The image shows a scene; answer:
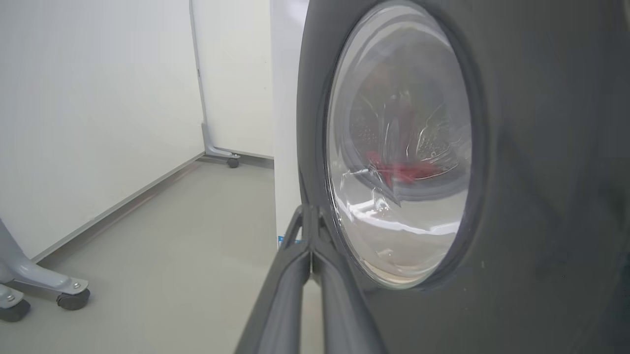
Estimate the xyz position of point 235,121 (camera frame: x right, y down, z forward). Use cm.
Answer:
(-39.2, -32.7, 115.0)

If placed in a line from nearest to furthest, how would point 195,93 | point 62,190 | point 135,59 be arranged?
1. point 62,190
2. point 135,59
3. point 195,93

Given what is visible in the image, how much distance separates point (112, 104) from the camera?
2.418 feet

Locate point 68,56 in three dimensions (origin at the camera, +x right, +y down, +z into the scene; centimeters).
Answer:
(-66.3, -35.3, 59.2)

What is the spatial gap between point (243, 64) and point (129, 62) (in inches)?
16.31

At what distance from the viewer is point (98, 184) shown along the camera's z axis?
74.0 cm

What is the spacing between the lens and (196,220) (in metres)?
0.88

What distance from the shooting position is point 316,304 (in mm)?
588

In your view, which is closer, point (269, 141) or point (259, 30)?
point (259, 30)

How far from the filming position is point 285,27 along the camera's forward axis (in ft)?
1.30

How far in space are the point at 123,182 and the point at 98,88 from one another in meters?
0.31

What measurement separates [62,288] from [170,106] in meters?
0.73

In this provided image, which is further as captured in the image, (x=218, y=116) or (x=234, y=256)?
(x=218, y=116)

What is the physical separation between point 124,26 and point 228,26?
372mm

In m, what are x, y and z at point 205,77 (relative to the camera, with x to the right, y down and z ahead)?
(-0.512, -0.515, 1.086)

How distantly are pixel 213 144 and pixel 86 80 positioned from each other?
2.029 ft

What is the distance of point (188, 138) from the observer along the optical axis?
3.655 feet

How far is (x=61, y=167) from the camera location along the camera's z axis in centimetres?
62.3

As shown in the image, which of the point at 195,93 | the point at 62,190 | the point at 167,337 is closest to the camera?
the point at 167,337

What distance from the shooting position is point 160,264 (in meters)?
0.68

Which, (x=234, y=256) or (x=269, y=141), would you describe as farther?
(x=269, y=141)

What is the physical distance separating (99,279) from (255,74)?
898 millimetres

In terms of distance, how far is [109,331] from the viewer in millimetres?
501
